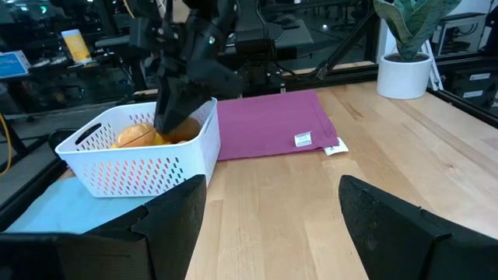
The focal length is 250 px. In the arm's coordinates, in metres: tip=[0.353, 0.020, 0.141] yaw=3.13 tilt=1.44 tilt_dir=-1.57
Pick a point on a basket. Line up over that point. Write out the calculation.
Basket: at (141, 171)
Where the gripper would land: below the picture
Gap right in the picture: about -0.160 m
Gap up in the picture: about 0.171 m
Picture right, in the arm's axes = (cos(yaw), sin(yaw)) = (cos(3.13), sin(3.13)) = (-1.000, 0.012)
Picture up, in the arm's axes = (-sin(yaw), cos(yaw)) = (-0.012, -1.000)
Move = gap right * picture right + gap up * picture up = -0.160 * (-1.000, 0.012) + 0.171 * (-0.012, -1.000) = (0.158, -0.173) m
Goal = tip + move = (0.353, 0.020) + (0.158, -0.173) = (0.511, -0.153) m
Distance to move = sqrt(0.158^2 + (-0.173)^2) = 0.234 m
Lined up already (within 0.02 m)? 0.234 >= 0.02, so no
